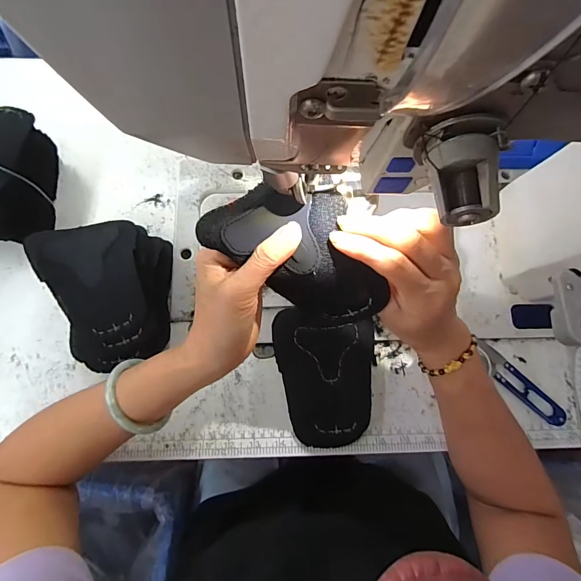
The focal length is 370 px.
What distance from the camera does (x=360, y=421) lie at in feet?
1.230

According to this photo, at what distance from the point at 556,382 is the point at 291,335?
0.296 metres

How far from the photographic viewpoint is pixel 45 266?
367 mm

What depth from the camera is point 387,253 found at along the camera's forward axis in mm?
231

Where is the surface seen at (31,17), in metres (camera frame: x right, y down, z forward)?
(-0.065, -0.069, 0.094)

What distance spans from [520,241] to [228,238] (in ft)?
1.122

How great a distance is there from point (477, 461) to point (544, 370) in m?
0.156

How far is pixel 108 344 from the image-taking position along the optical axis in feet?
1.221

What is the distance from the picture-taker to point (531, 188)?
40.0cm

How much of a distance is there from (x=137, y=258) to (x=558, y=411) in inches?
18.17

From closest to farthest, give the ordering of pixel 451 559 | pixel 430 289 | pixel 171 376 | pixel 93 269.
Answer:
pixel 451 559, pixel 430 289, pixel 171 376, pixel 93 269

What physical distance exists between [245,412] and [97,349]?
0.163 m

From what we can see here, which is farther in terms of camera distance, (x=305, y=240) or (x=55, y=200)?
(x=55, y=200)

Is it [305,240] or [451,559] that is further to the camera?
[305,240]

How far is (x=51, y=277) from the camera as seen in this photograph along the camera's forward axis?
368mm

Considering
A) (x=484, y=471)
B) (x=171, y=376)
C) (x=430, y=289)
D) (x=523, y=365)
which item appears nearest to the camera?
(x=430, y=289)

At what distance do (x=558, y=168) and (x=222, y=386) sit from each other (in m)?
0.403

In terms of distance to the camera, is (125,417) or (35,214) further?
(35,214)

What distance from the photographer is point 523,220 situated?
41.2 centimetres

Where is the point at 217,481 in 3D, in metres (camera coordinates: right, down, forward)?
(-0.106, 0.277, 0.542)

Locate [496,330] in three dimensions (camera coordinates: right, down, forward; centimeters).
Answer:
(23.3, 4.5, 42.5)

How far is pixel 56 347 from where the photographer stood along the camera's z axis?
0.406 meters

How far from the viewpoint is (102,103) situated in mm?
120
